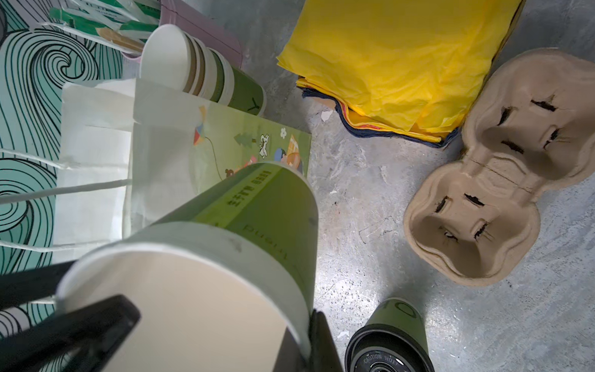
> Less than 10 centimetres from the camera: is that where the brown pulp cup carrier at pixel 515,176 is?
no
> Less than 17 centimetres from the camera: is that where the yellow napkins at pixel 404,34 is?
no
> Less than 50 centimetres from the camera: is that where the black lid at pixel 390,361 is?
yes
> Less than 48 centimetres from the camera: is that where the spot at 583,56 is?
yes
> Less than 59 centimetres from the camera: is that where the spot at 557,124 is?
yes
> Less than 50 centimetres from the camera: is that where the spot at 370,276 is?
yes
